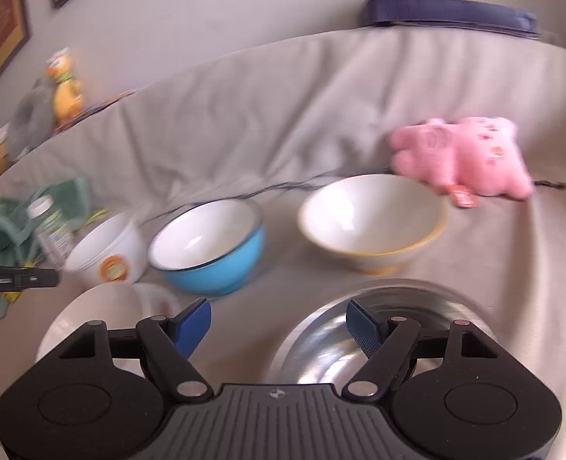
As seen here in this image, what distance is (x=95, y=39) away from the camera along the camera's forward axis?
642mm

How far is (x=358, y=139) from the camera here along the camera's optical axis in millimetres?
469

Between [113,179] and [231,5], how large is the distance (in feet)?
1.792

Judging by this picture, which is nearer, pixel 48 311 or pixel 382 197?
pixel 382 197

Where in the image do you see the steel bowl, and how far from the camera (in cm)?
(335, 345), 20.9 cm

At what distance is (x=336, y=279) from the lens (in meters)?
0.310

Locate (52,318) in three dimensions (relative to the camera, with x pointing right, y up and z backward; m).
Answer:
(-0.414, -0.158, -0.381)

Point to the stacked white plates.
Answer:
(91, 315)

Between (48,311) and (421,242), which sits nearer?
(421,242)

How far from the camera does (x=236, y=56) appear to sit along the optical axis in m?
0.453

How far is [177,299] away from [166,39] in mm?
725

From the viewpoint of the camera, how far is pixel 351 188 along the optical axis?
34.5 cm

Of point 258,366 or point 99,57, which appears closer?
point 258,366

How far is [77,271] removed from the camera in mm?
325

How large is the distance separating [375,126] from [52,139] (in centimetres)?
87.1

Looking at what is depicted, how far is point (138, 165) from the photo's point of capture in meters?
0.620

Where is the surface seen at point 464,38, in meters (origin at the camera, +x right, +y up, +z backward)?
(0.317, 0.336, -0.348)

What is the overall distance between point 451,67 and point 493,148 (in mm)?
165

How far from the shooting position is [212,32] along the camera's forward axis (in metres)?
0.622
